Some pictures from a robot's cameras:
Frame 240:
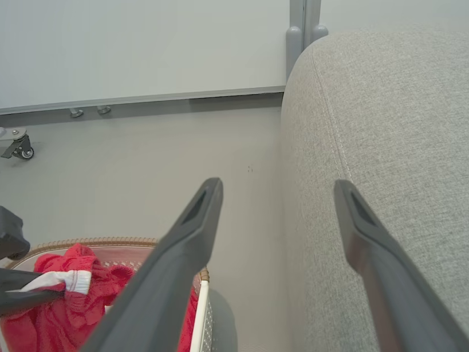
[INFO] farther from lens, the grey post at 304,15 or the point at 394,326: The grey post at 304,15
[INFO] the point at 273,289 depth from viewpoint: 485 mm
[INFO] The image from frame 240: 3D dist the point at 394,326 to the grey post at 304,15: 737 mm
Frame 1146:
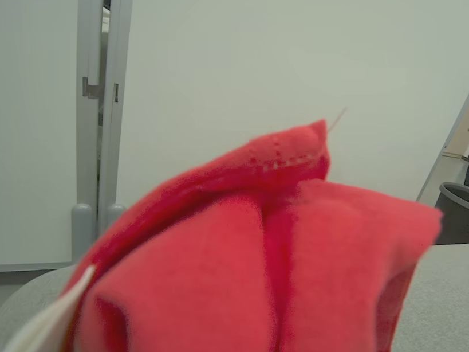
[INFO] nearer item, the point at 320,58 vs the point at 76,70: The point at 76,70
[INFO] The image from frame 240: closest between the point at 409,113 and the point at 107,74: The point at 409,113
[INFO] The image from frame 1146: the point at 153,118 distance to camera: 592 mm
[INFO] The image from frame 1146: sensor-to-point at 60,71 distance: 518 mm
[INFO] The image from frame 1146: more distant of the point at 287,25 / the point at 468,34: The point at 468,34
